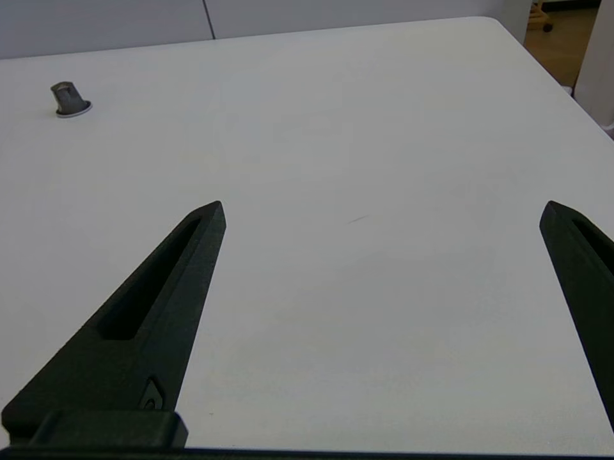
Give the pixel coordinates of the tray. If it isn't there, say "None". None
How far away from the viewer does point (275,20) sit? 0.589 metres
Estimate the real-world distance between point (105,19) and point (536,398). 0.668 metres
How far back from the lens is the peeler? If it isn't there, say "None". None
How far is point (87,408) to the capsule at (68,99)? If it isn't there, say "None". 0.501 metres
